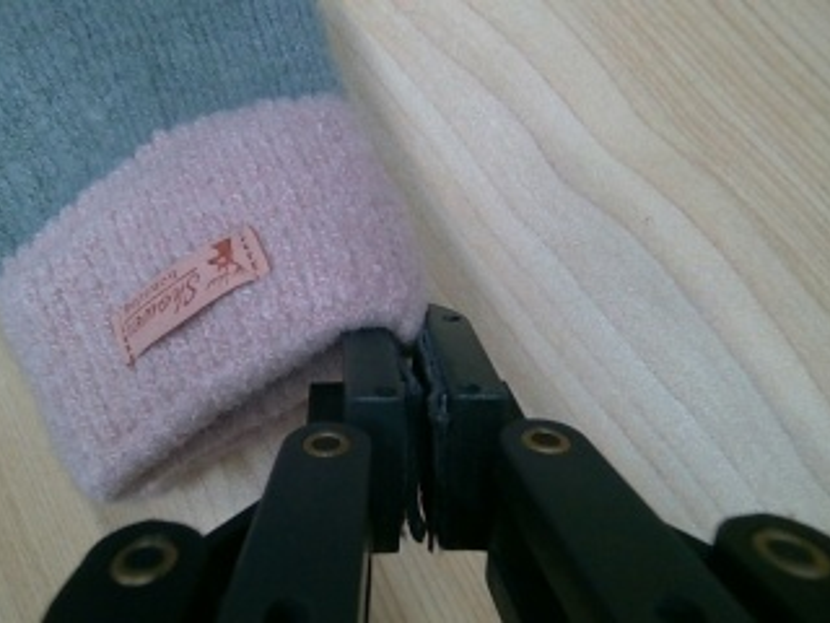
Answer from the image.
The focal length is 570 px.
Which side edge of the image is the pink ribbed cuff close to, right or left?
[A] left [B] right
A
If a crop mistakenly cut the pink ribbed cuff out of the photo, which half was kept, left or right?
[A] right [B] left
A
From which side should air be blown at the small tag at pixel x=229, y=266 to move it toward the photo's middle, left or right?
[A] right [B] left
B
